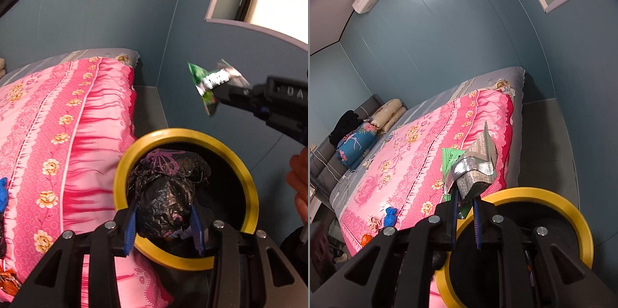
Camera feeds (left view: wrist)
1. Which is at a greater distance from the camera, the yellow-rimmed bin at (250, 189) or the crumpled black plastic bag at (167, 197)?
The yellow-rimmed bin.
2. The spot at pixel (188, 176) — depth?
11.9 centimetres.
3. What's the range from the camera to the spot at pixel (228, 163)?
29.6 centimetres.
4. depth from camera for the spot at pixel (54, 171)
27.6 centimetres.
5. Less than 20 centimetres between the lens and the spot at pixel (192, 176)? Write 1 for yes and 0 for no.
1
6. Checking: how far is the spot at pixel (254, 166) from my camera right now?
34.9 centimetres.
